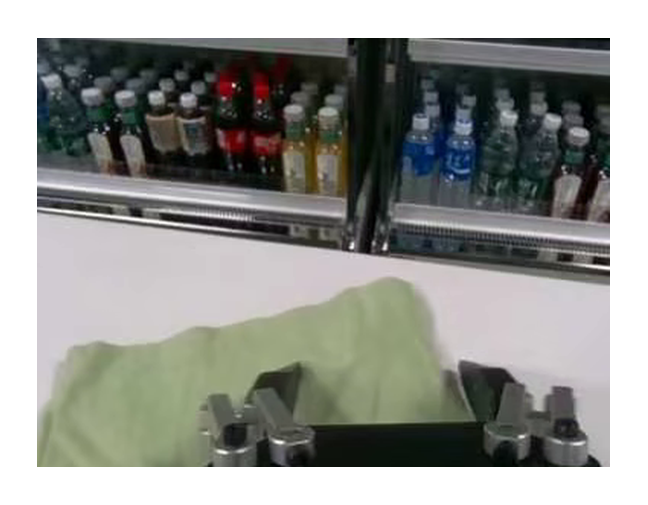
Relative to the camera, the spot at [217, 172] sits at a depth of 110.8 cm.
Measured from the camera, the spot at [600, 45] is 81.3 cm away.
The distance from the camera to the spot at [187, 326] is 25.9 cm.
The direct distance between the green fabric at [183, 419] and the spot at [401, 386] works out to 9.4 cm.
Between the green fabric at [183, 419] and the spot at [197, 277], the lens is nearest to the green fabric at [183, 419].
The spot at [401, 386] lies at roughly 22.2 cm from the camera.
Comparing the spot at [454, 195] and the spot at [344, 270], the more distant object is the spot at [454, 195].
